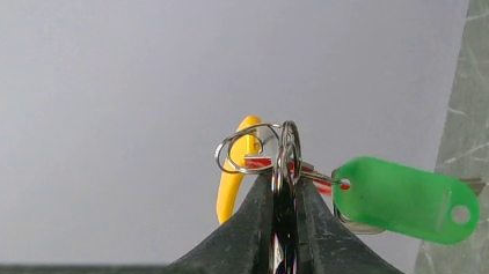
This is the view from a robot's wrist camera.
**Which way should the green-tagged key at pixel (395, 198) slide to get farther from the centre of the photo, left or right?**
Right.

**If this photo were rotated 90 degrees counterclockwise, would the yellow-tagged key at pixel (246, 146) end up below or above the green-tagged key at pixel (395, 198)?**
Below.

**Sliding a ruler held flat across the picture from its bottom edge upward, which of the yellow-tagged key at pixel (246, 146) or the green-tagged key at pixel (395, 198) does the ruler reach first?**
The green-tagged key.

